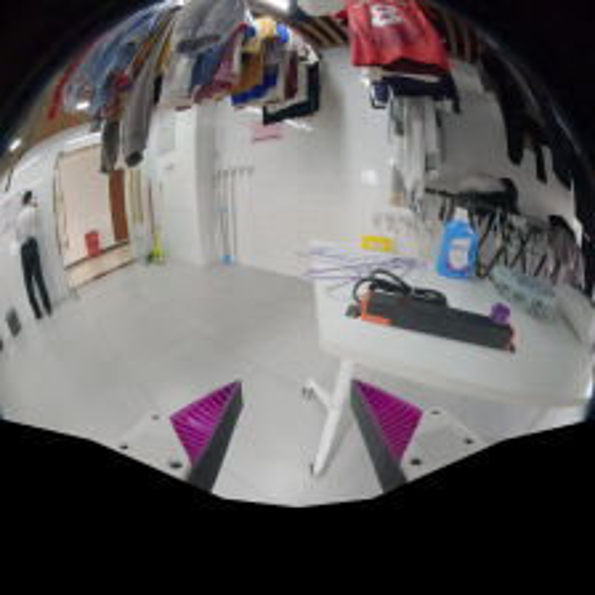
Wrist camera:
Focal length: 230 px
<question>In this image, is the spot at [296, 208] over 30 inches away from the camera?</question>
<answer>yes</answer>
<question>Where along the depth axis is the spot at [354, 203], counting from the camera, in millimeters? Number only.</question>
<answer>1811</answer>
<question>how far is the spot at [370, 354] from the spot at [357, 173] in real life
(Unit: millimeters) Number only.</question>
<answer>1781</answer>
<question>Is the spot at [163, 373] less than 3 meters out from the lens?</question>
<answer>yes</answer>
